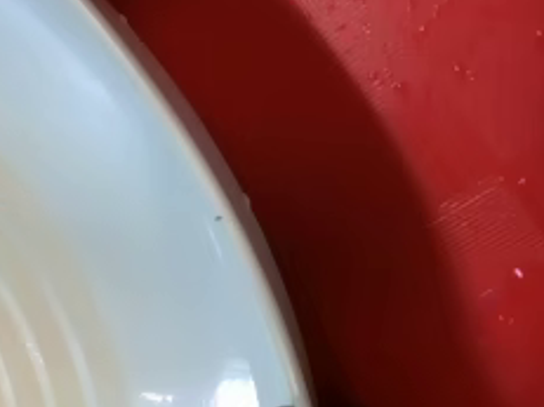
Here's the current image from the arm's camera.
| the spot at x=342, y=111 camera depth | 86 mm |
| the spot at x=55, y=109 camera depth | 94 mm |
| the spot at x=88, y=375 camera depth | 106 mm |
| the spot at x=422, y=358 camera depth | 92 mm |
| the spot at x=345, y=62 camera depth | 84 mm |
